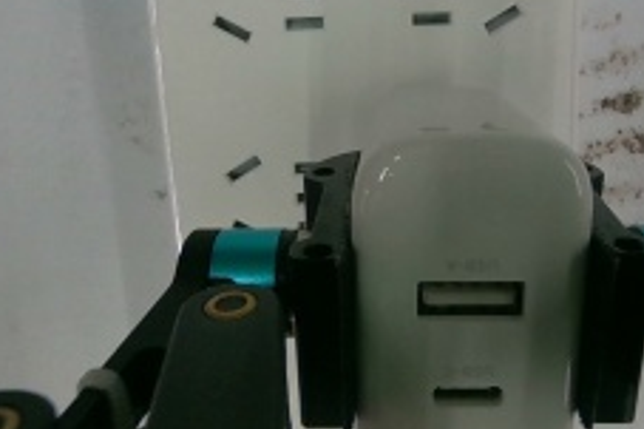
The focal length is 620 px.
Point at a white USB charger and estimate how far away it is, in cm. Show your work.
Location: (472, 319)
Opposite edges: (358, 313), (580, 313)
Size in the image = 580 - 358 = 222 px
Actual size: about 2.9 cm
Distance = focal length * actual size / size in the image = 620 * 2.9 / 222 = 8.1 cm
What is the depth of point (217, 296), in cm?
7.2
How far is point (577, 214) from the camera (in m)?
0.077
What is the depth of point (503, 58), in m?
0.125
